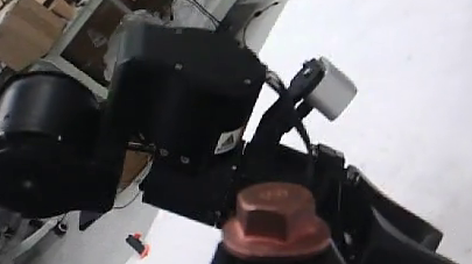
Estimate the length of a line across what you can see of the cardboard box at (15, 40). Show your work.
Actual size: about 28.1 cm
Opposite edges: (0, 60), (42, 7)
Size in the image = sqrt((42 - 0)^2 + (60 - 7)^2) = 68 px
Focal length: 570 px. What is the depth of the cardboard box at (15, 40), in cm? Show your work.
Distance = focal length * actual size / size in the image = 570 * 28.1 / 68 = 235.5 cm
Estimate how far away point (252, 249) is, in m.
0.10
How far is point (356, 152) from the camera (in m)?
0.64
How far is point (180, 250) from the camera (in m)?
0.76
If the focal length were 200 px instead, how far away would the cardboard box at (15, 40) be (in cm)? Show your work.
Distance = focal length * actual size / size in the image = 200 * 28.1 / 68 = 82.6 cm
